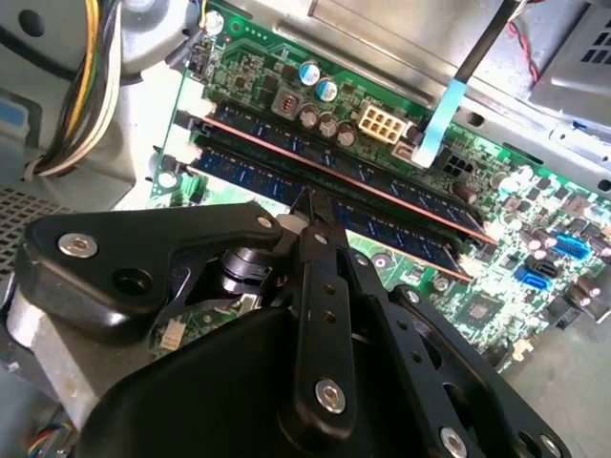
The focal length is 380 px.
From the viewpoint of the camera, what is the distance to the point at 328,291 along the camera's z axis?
0.307ft

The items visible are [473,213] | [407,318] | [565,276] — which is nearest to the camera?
[407,318]

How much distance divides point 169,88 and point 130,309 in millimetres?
128

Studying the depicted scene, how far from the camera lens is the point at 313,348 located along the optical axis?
2.79 inches

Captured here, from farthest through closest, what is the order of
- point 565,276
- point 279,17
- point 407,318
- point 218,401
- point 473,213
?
point 565,276 → point 473,213 → point 279,17 → point 407,318 → point 218,401

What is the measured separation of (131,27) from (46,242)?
0.131 meters

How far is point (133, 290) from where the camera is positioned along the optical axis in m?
0.070

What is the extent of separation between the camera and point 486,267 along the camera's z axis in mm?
210

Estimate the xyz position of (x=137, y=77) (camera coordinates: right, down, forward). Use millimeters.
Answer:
(-72, -65, 162)

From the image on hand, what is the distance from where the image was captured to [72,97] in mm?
160

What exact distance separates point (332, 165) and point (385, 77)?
0.054 metres

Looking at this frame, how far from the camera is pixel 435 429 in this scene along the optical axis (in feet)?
0.210

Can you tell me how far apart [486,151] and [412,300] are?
0.102m

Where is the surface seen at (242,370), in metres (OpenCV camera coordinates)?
(-0.011, 0.026, 0.068)

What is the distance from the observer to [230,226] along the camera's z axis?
0.328 ft

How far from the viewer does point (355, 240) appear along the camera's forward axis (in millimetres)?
200

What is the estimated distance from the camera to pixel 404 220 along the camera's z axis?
7.44 inches

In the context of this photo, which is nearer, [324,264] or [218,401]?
[218,401]

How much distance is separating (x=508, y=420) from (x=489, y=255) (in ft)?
0.460

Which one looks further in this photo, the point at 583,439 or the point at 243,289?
the point at 583,439

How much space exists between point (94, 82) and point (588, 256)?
0.864 ft

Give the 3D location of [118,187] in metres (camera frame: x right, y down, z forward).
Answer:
(-0.090, -0.020, 0.182)

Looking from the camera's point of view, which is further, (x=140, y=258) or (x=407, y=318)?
(x=407, y=318)
